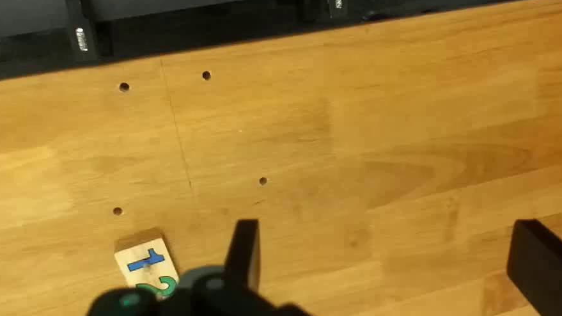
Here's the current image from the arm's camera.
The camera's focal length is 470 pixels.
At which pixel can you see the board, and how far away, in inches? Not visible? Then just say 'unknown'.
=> (146, 260), 20.7 in
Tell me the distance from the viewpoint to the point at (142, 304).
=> 4.1 in
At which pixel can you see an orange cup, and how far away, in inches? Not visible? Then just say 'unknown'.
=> unknown
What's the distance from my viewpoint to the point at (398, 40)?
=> 20.3 in
